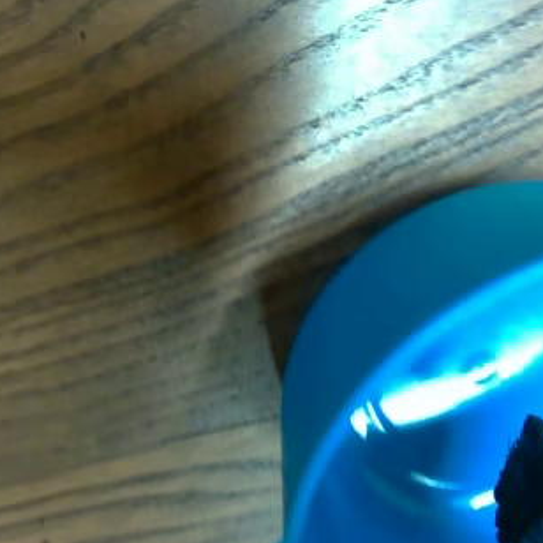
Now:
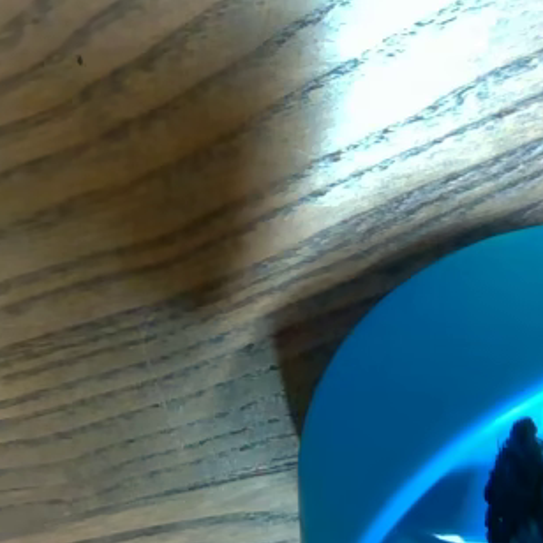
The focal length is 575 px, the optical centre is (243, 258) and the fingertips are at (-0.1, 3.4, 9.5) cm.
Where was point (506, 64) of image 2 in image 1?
[469, 38]
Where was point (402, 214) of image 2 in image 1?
[376, 177]
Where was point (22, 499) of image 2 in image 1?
[28, 447]
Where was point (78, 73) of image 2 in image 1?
[81, 47]
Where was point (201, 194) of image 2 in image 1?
[193, 159]
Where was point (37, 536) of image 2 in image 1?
[43, 483]
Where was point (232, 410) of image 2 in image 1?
[222, 362]
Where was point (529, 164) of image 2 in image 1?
[491, 131]
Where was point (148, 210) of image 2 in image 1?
[145, 173]
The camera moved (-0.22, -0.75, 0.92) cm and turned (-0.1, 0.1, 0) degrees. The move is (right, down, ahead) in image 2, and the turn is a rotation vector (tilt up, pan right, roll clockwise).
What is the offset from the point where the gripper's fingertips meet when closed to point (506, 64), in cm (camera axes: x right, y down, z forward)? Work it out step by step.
Same point in image 1: (469, 38)
Lens distortion: small
Without the rotation = (469, 38) rotated by (0.1, -0.1, 0) degrees = (468, 37)
Parallax in x = 468 - 506 = -38 px
Pixels from centre = 468 - 243 = 225 px
Depth = (focal length * move right - pixels from centre * move ahead) / parallax = (575 * (-0.22) - 225 * 0.92) / (-38) = (-126.5 - 207) / (-38) = -333.5 / (-38) = 8.8 cm
Right of the camera = (x - centre x) * depth / focal length = (506 - 243) * 8.8 / 575 = 4.0 cm
Down from the camera = (y - centre y) * depth / focal length = (64 - 258) * 8.8 / 575 = -3.0 cm
Offset = (right, down, depth) - fingertips = (4.0, -3.0, 8.8) - (-0.1, 3.4, 9.5) = (4.1, -6.4, -0.7) cm
Is that point where the fingertips would close? no
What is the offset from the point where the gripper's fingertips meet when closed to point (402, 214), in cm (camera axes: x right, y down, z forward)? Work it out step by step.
Same point in image 1: (376, 177)
Lens distortion: small
Without the rotation = (376, 177) rotated by (0.1, -0.1, 0) degrees = (375, 176)
Parallax in y = 176 - 214 = -38 px
Pixels from centre = 176 - 258 = -82 px
Depth = (focal length * move down - pixels from centre * move ahead) / parallax = (575 * (-0.75) - (-82) * 0.92) / (-38) = (-431.25 - (-75.44)) / (-38) = -355.81 / (-38) = 9.4 cm
Right of the camera = (x - centre x) * depth / focal length = (402 - 243) * 9.4 / 575 = 2.6 cm
Down from the camera = (y - centre y) * depth / focal length = (214 - 258) * 9.4 / 575 = -0.7 cm
Offset = (right, down, depth) - fingertips = (2.6, -0.7, 9.4) - (-0.1, 3.4, 9.5) = (2.7, -4.1, -0.1) cm
Is that point where the fingertips would close? no
